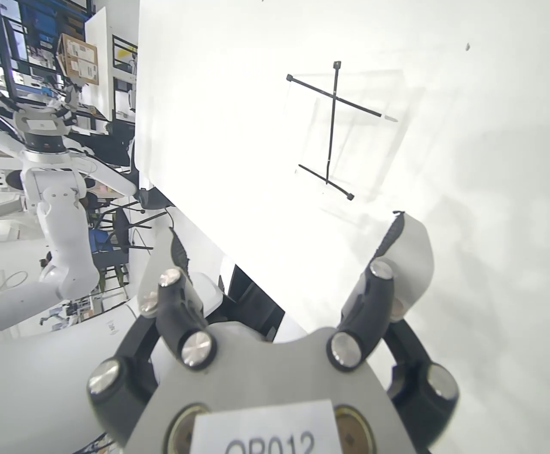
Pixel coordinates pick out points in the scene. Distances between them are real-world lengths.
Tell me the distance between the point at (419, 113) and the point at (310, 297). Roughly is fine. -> The estimated distance from the point at (310, 297) to the point at (419, 113) is 8 inches.
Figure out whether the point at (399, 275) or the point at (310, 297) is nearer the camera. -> Looking at the point at (310, 297) and the point at (399, 275), the camera sits closer to the point at (399, 275).
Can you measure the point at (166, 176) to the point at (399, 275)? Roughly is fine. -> The estimated distance from the point at (399, 275) to the point at (166, 176) is 23 inches.
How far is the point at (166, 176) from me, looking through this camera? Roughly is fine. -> The depth at the point at (166, 176) is 20 inches.
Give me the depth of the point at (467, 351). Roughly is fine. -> The point at (467, 351) has a depth from the camera of 6 inches.
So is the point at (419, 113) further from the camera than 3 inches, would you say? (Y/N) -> Y
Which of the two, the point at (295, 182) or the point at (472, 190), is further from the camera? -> Between the point at (295, 182) and the point at (472, 190), the more distant from the lens is the point at (295, 182).
